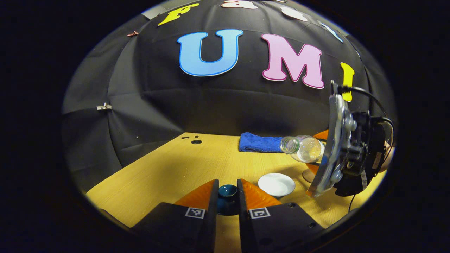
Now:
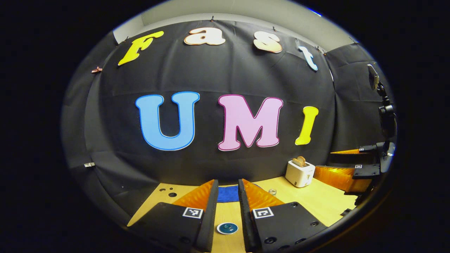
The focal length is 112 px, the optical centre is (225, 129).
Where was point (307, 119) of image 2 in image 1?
[346, 74]
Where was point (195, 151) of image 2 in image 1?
[237, 79]
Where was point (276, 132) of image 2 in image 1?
[320, 75]
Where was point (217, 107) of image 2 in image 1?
[260, 41]
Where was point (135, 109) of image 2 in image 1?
[176, 45]
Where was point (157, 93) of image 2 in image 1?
[201, 31]
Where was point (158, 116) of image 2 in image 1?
[200, 46]
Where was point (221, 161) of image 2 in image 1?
[265, 93]
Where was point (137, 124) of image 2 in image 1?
[175, 56]
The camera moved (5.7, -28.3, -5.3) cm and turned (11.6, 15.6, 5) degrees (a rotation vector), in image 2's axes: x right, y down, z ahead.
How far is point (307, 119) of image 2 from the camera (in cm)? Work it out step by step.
In image 1: (346, 74)
Lens distortion: too large to triangulate
Depth ≈ 60.8 cm
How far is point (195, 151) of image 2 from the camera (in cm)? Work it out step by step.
In image 1: (237, 79)
Lens distortion: too large to triangulate
Depth ≈ 56.2 cm
